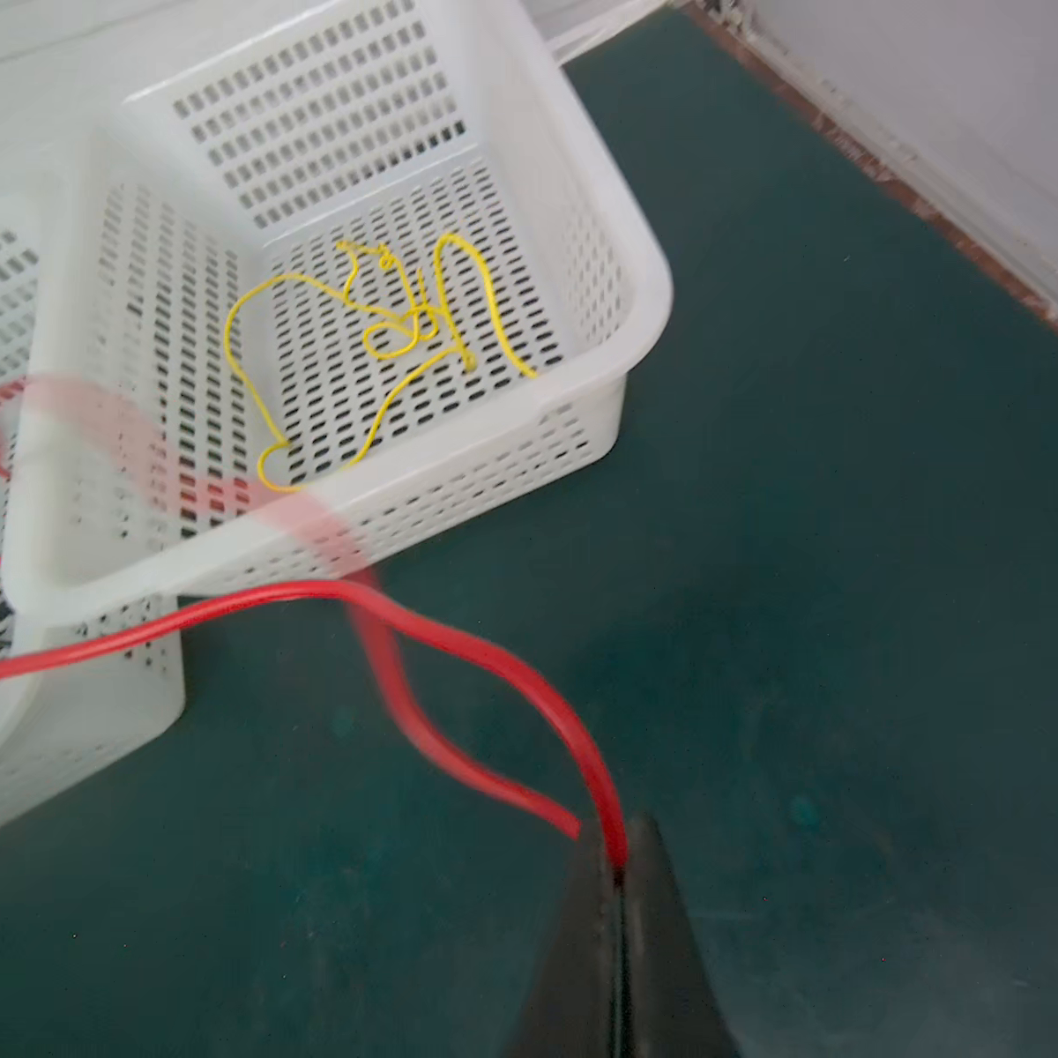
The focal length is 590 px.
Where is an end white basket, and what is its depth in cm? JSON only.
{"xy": [392, 122], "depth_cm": 41.1}
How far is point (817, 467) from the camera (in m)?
0.280
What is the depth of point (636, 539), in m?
0.287
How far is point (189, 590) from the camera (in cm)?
20.2
